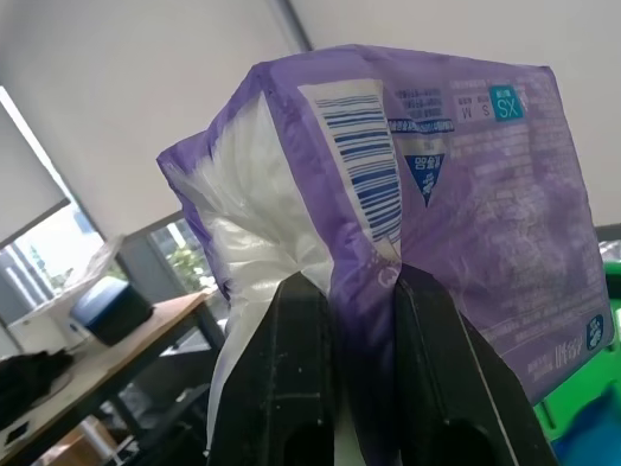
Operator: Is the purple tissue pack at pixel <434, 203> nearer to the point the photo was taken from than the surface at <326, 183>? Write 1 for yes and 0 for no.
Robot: 0
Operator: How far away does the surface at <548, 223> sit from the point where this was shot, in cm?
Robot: 13.1 cm.
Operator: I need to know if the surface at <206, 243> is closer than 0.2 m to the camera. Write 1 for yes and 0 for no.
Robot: 1
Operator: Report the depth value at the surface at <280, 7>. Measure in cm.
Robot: It's roughly 93.1 cm from the lens.
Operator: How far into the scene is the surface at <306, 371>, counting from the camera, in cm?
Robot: The camera is 6.5 cm from the surface at <306, 371>.
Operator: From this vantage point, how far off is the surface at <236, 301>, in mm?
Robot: About 128 mm from the camera.
